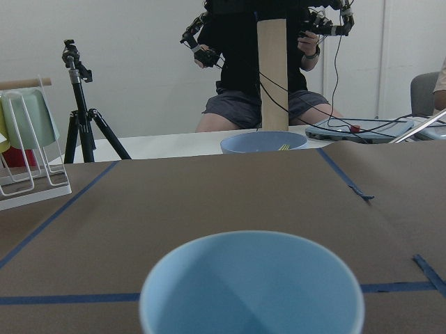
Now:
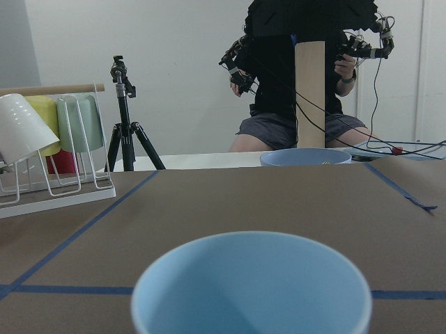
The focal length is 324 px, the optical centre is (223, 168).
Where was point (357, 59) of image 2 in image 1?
[318, 36]
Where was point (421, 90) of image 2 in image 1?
[384, 63]
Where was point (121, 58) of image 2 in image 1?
[72, 42]
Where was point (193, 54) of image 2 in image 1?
[157, 27]
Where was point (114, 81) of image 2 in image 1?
[67, 66]
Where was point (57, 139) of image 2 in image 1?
[4, 138]
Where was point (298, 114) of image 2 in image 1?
[262, 93]
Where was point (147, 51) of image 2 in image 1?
[107, 24]
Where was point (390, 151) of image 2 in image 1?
[348, 129]
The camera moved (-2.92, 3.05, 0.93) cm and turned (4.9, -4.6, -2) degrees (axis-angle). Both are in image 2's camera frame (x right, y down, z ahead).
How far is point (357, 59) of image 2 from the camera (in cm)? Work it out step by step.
Same point in image 1: (318, 36)
Lens distortion: small
With the camera's turn undone = (318, 36) rotated by (-4.9, 4.6, 2) degrees = (348, 68)
Parallax in x = 348 - 357 = -9 px, too small to triangulate
Depth by eye ≈ 130.7 cm
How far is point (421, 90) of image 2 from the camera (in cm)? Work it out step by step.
Same point in image 1: (384, 63)
Lens distortion: small
With the camera's turn undone = (384, 63) rotated by (-4.9, 4.6, 2) degrees = (417, 95)
Parallax in y = 95 - 90 = 5 px, too small to triangulate
Depth by eye ≈ 233.2 cm
